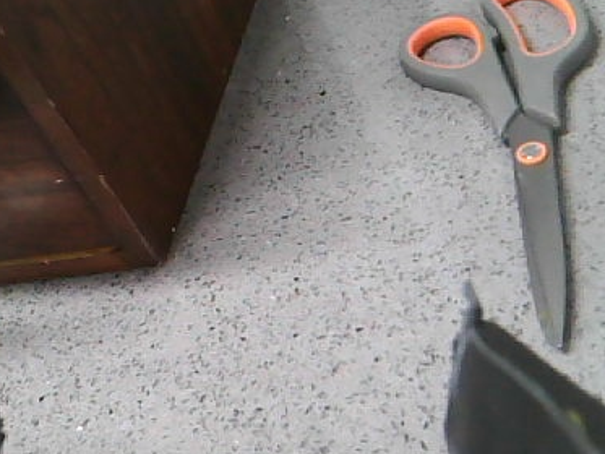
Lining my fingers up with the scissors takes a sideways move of 5 inches right.
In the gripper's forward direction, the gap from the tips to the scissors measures 9 inches.
